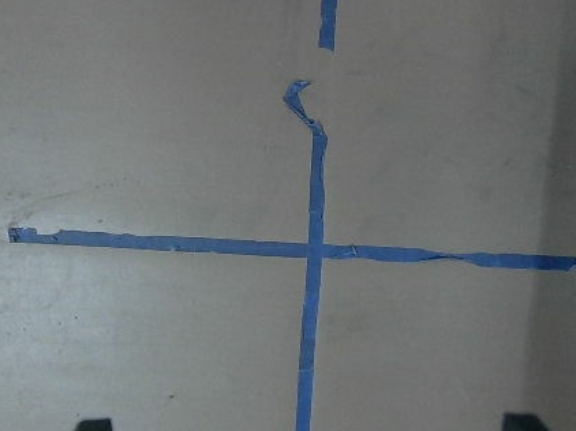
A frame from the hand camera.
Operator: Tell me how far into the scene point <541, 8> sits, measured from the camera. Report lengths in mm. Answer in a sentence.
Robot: Point <541, 8> appears at a camera distance of 412 millimetres.
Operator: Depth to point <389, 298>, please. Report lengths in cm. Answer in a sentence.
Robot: Point <389, 298> sits 43.9 centimetres from the camera.
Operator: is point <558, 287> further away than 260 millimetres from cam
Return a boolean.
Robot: true
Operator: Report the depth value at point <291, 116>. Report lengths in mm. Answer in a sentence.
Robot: The depth of point <291, 116> is 418 millimetres.
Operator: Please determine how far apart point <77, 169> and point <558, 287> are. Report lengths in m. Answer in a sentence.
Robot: As the crow flies, point <77, 169> to point <558, 287> is 0.337 metres.
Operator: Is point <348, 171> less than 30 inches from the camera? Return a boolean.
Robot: true
